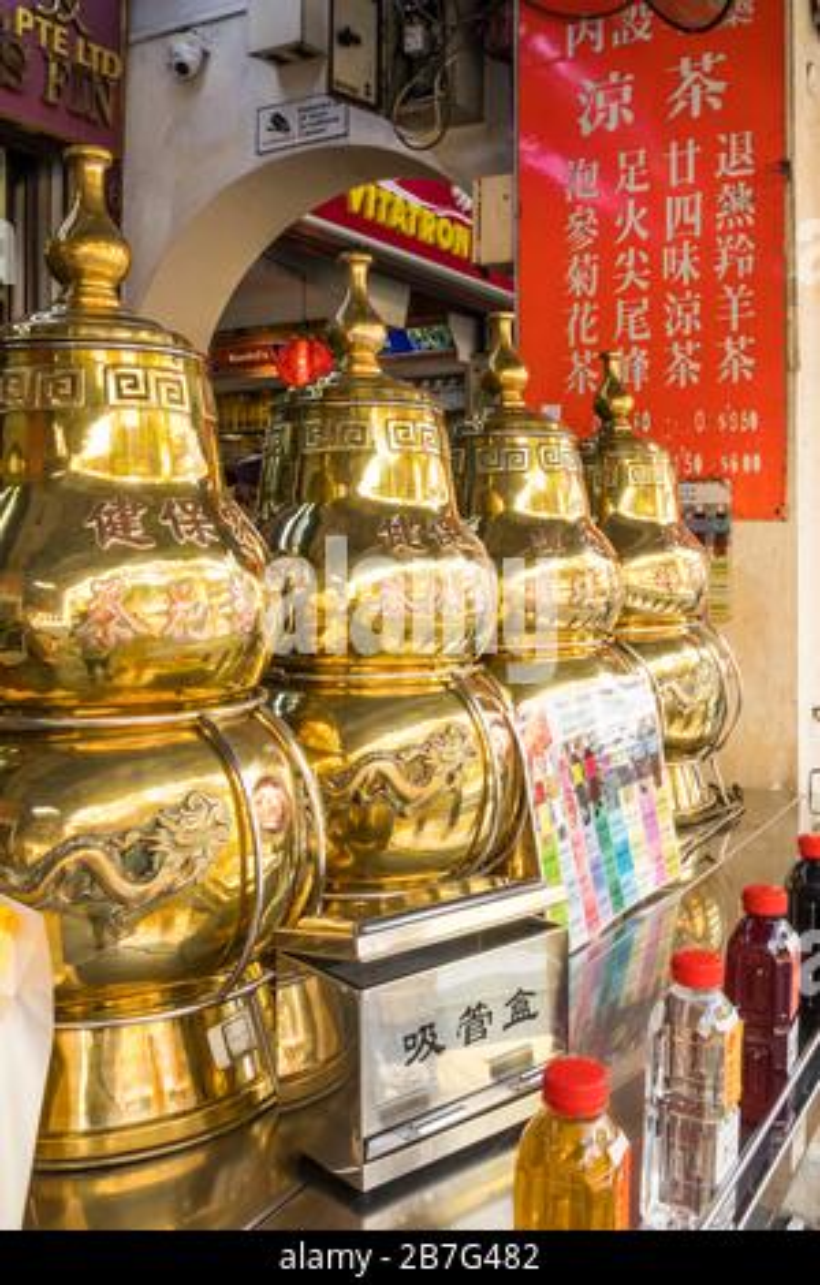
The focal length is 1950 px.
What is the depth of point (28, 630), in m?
1.371
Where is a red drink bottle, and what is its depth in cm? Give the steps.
Pixel: (766, 996)
Endpoints: (758, 1122), (766, 887)
Span in the image = √((766 - 758)² + (1122 - 887)²) = 235 px
Real span ≈ 20.3 cm
Distance from the camera = focal length · real span / span in the image = 1950 · 20.3 / 235 = 168.4 cm
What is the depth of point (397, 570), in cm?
163.8
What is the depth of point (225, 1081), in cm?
147.6
